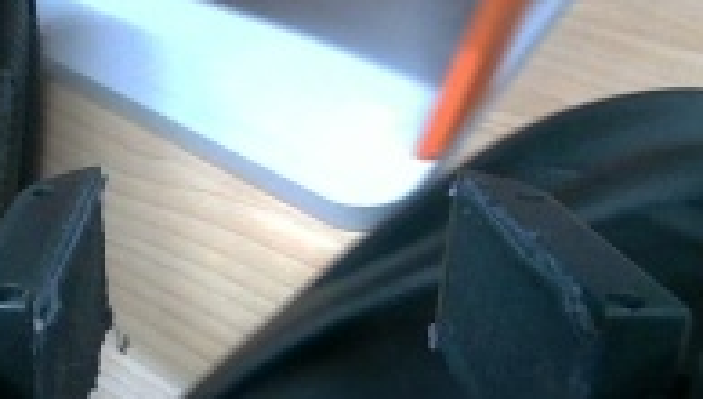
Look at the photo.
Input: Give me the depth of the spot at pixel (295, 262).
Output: 247 millimeters.
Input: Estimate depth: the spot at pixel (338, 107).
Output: 278 millimeters.
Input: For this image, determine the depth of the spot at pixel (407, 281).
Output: 187 millimeters.
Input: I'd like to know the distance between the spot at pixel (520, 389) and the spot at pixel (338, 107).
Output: 197 millimeters.
